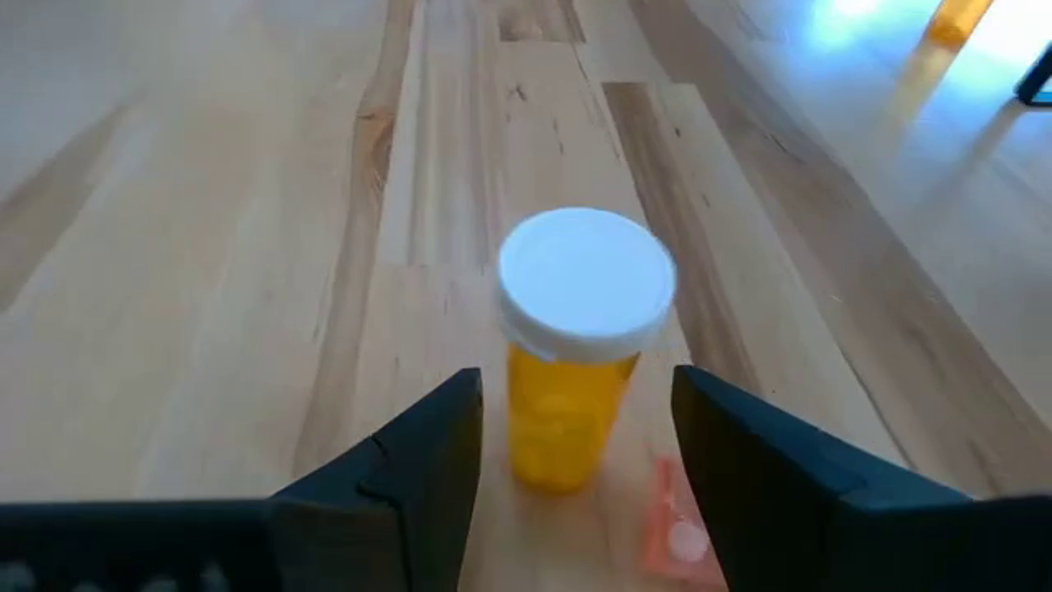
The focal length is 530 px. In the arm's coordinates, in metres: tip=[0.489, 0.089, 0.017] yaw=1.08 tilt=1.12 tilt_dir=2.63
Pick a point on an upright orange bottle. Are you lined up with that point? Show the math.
Upright orange bottle: at (574, 344)
Where the gripper would land if it went straight down: (588, 387)
Error right in the picture ≈ -0.007 m
Error up in the picture ≈ -0.016 m, ignoring height (the point only appears above the landing spot because of the viewpoint)
Picture right, in the arm's axes = (cos(yaw), sin(yaw)) = (cos(1.08), sin(1.08)) = (0.471, 0.882)
Picture up, in the arm's axes = (-sin(yaw), cos(yaw)) = (-0.882, 0.471)
Move = error right × picture right + error up × picture up = -0.007 × (0.471, 0.882) + (-0.016) × (-0.882, 0.471) = (0.011, -0.014) m
Target = tip + move = (0.489, 0.089) + (0.011, -0.014) = (0.500, 0.075) m
Length of the move = √(0.011² + (-0.014)²) = 0.018 m
Lined up (within 0.02 m)? 0.018 < 0.02, so yes
